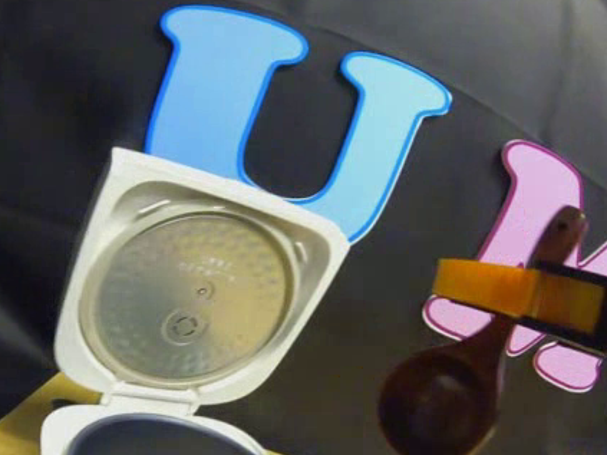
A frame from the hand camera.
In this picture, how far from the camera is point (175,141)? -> 50.8 centimeters.
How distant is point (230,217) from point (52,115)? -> 29.8 centimeters.
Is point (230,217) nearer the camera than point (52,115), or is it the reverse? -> Point (230,217).
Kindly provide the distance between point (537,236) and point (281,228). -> 36.0 centimeters.
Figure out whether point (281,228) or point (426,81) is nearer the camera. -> Point (281,228).
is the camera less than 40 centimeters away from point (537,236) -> No.
